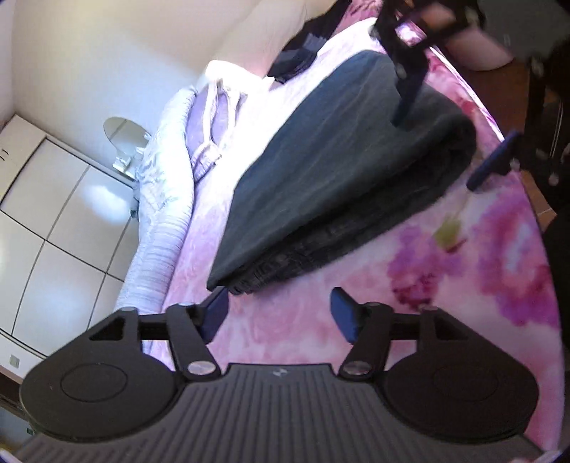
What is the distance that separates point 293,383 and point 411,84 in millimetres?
181

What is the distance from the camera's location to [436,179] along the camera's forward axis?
0.17 m

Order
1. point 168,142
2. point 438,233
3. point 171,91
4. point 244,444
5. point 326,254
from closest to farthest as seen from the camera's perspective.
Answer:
point 244,444, point 438,233, point 326,254, point 168,142, point 171,91

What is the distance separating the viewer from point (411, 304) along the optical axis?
163 millimetres

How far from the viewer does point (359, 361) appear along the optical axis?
6.4 centimetres

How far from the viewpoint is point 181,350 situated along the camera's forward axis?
0.226 ft

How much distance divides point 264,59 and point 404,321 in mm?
1332

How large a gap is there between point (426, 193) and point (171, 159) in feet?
3.27

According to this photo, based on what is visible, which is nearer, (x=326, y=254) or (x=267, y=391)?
(x=267, y=391)

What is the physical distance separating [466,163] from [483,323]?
12.0cm

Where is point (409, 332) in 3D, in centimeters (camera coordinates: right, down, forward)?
(4.7, 3.6, 8.6)

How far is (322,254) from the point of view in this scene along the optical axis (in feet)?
0.78

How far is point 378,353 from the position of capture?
0.07m

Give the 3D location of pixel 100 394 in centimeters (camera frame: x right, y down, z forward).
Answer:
(-4.3, 3.7, 4.3)

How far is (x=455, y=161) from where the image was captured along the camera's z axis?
166 millimetres

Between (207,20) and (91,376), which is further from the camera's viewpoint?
(207,20)

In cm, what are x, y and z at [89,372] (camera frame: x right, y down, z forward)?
(-5.0, 3.6, 4.9)

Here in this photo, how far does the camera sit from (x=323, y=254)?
239mm

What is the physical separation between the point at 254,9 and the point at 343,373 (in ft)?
4.42

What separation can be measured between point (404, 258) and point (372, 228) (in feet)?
0.13

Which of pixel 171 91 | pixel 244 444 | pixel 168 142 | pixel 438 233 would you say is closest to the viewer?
pixel 244 444

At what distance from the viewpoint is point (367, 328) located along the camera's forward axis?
0.08 meters
